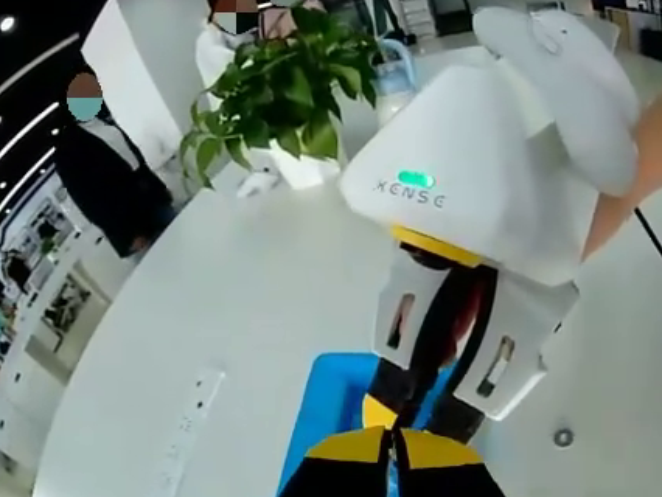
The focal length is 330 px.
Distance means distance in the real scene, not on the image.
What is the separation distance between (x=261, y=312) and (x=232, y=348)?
2.60 inches

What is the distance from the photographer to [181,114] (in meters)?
2.359

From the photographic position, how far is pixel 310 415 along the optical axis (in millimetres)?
264

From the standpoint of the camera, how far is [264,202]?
27.38 inches

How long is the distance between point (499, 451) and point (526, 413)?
39mm

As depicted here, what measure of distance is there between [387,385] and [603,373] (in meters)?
0.206

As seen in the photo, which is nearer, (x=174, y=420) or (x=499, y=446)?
(x=499, y=446)

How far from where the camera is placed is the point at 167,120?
7.874ft

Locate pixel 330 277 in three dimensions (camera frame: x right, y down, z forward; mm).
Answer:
(-1, 38, 439)

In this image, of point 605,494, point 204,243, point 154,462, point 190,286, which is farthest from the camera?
point 204,243

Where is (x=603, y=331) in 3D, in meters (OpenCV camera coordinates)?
(0.248, 0.077, 0.219)

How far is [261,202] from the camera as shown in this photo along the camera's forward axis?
701 mm

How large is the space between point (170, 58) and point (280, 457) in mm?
2743

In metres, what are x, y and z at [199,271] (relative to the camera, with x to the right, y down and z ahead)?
(-0.264, 0.042, 0.619)

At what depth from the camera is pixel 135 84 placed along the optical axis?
7.117 feet

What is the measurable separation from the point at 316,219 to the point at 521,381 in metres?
0.462

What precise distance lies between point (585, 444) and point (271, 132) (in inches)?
23.12

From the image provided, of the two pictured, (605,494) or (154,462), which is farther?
(154,462)

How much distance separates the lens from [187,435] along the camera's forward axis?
0.350 metres

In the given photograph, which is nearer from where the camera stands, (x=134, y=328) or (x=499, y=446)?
(x=499, y=446)

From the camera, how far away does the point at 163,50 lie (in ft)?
6.485

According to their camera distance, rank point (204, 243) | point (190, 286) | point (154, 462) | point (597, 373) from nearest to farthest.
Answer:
point (597, 373) → point (154, 462) → point (190, 286) → point (204, 243)

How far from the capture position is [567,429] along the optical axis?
183 millimetres
